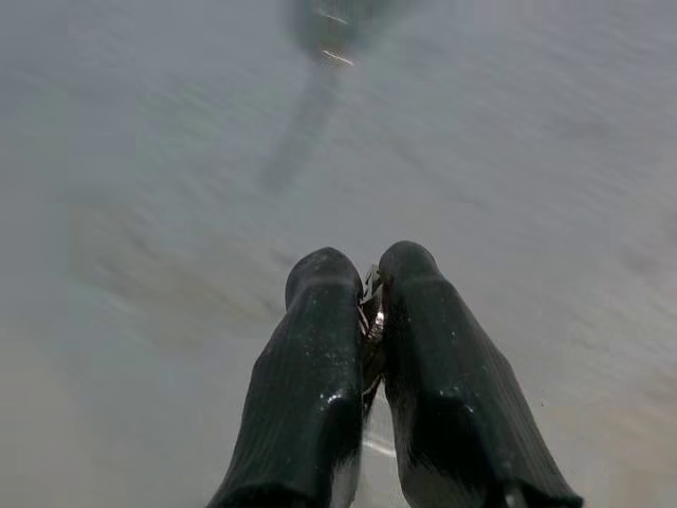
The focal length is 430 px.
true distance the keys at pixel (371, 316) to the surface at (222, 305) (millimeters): 128
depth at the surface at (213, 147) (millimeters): 168
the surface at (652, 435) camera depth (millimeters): 161
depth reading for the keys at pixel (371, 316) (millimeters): 83
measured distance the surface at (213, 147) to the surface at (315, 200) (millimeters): 45
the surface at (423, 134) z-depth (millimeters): 148
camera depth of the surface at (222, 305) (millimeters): 195
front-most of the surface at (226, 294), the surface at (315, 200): surface at (315, 200)
